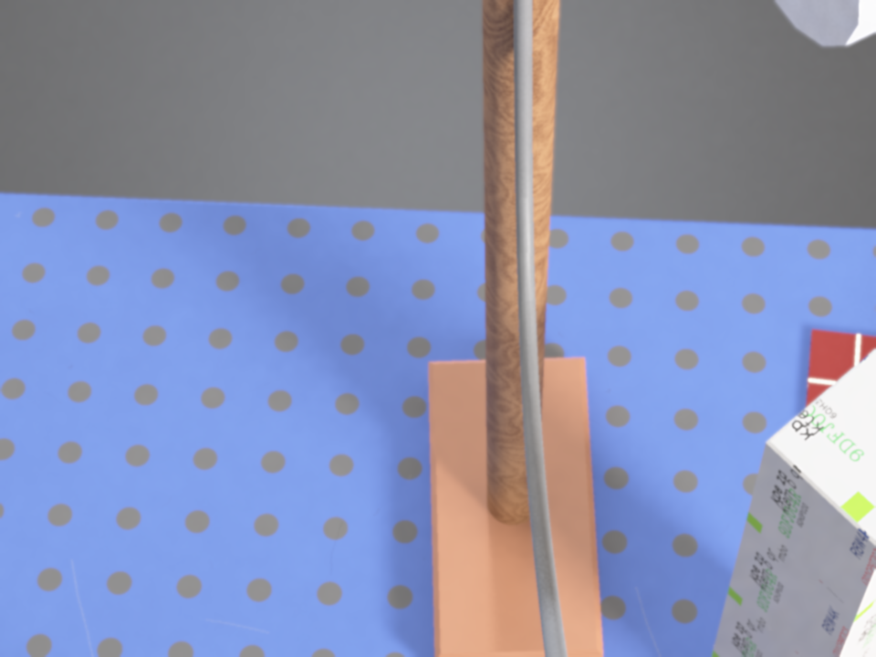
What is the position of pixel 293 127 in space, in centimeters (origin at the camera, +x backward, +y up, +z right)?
(-195.2, 18.2, -13.1)

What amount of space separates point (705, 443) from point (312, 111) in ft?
4.049

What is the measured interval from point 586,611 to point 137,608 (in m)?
0.154

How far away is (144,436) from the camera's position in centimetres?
77.3

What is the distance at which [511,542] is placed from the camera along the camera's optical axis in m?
0.734

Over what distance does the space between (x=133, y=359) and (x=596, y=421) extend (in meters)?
0.170

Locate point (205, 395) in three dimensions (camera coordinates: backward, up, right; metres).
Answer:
(-0.781, -0.024, -0.084)

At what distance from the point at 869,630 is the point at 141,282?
0.325m

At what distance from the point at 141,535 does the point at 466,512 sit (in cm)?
11.5

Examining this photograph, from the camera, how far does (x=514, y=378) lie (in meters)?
0.641

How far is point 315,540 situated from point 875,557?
266 millimetres

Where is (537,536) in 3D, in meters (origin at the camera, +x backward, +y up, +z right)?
(-0.462, -0.044, 0.021)

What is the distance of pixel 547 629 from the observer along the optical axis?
416 mm

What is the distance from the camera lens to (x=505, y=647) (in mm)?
716

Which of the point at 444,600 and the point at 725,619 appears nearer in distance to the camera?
the point at 725,619

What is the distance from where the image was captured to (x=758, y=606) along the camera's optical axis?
62.0 centimetres

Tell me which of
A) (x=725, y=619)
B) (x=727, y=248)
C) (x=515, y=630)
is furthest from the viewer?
(x=727, y=248)

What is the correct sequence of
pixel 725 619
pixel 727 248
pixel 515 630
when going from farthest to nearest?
1. pixel 727 248
2. pixel 515 630
3. pixel 725 619

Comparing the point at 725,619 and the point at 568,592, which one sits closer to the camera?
the point at 725,619

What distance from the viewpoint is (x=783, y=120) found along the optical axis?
1943mm

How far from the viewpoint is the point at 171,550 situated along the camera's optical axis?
2.467ft

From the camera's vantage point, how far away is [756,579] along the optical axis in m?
0.608
